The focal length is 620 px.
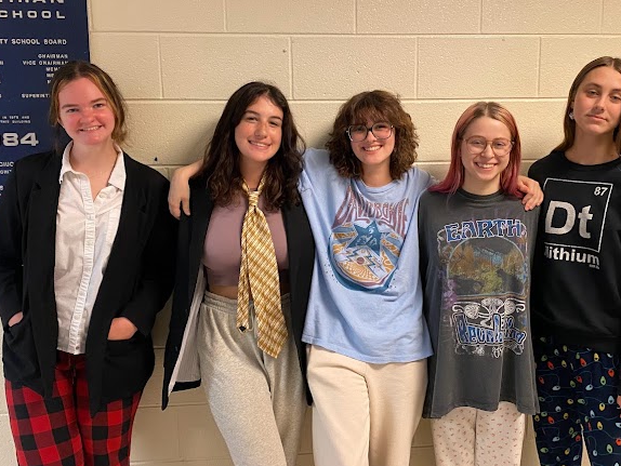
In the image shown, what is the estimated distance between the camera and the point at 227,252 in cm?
183

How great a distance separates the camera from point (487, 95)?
6.85 feet

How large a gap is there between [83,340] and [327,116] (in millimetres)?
1031

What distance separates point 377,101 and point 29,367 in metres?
1.27

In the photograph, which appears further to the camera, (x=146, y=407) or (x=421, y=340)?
(x=146, y=407)

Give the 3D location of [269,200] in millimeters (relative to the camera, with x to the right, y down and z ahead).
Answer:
(-118, -96, 1832)

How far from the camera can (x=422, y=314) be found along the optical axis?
187cm

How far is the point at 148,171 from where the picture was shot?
6.33 feet

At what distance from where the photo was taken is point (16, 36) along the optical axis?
199cm

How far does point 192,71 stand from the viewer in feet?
6.68

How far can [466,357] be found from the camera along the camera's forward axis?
72.2 inches

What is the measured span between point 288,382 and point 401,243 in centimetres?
56

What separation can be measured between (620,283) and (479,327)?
1.42 feet

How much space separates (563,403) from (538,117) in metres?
0.97

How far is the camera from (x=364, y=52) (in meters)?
2.04

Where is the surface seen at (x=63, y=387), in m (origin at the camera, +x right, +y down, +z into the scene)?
(-0.72, 0.45, 1.88)

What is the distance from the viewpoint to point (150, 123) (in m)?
2.08

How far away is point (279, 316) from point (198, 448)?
0.73 metres

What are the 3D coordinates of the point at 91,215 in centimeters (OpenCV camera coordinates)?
(-63, -5, 182)

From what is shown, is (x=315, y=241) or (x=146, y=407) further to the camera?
(x=146, y=407)
